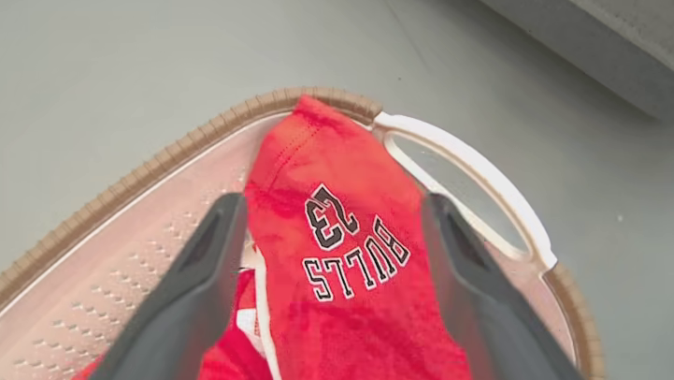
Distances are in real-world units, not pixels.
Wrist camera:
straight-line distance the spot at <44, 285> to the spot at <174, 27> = 29.3 cm
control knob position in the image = Control knob not visible
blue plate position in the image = Blue plate not found
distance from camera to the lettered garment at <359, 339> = 23.5 cm
